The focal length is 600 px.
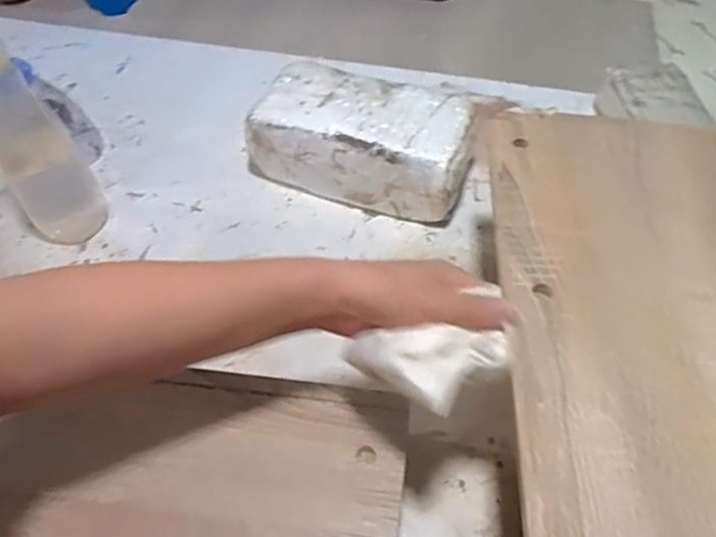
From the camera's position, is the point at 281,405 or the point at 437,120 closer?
the point at 281,405

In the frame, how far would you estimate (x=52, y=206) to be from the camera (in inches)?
26.33

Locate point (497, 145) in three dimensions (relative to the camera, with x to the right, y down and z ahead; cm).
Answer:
(12.1, -10.6, 51.1)

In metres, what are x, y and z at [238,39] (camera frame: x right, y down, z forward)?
(-0.197, -0.380, 1.008)

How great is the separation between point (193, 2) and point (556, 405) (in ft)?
3.055

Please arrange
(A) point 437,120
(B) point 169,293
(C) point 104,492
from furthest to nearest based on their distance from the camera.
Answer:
(A) point 437,120 → (C) point 104,492 → (B) point 169,293

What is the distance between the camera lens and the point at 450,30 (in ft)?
3.076

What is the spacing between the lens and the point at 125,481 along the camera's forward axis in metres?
0.445

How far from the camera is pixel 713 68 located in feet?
2.941

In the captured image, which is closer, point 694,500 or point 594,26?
point 694,500

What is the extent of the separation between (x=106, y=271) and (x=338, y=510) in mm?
225

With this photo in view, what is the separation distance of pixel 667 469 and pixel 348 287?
0.219 meters

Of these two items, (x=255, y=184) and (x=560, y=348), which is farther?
(x=255, y=184)

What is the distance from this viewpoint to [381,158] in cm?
63.8

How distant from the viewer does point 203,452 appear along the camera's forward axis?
0.456 m

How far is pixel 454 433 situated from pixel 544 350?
7.12 inches

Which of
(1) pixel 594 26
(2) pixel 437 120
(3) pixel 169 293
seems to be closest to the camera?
(3) pixel 169 293

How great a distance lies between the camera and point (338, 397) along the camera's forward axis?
0.481 metres

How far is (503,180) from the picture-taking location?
1.610 ft

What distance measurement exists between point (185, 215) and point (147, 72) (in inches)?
11.90

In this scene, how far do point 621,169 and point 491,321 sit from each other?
0.680ft

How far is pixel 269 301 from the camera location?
37.7 cm

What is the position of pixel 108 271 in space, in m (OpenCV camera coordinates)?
(-0.142, 0.001, 0.354)
